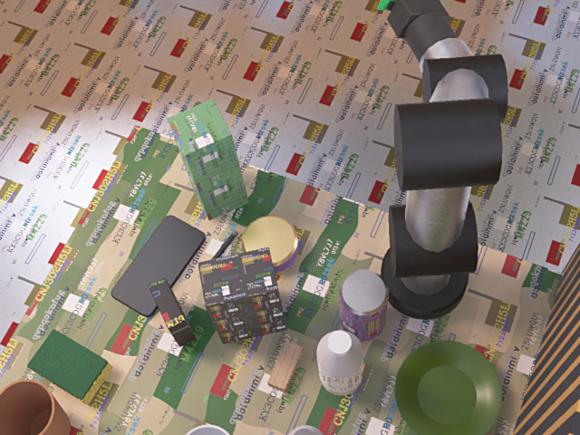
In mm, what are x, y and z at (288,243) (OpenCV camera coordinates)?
(-2, 39, 1237)

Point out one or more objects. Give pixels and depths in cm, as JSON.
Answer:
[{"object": "sponge", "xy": [70, 366], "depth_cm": 117.7}, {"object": "block", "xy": [285, 366], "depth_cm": 117.1}]

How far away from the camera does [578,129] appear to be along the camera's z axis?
7.485ft

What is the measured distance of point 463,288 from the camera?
3.898ft

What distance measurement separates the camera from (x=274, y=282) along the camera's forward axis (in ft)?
3.52

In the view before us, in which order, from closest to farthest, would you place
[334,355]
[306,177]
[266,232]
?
1. [334,355]
2. [266,232]
3. [306,177]

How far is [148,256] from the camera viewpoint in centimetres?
127.4

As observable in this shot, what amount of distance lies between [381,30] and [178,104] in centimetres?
64.3

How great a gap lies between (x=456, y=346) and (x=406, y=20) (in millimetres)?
484

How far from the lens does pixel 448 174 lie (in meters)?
0.89

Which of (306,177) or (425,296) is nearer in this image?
(425,296)

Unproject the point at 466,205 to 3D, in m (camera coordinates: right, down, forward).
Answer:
(0.211, -0.015, 0.991)

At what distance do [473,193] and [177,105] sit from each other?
0.88 metres

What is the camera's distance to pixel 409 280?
1.17 metres

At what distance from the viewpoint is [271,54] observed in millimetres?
2462

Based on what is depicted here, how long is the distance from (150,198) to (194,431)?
15.95 inches

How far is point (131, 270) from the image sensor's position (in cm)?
126.5

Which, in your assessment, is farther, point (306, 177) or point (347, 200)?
point (306, 177)
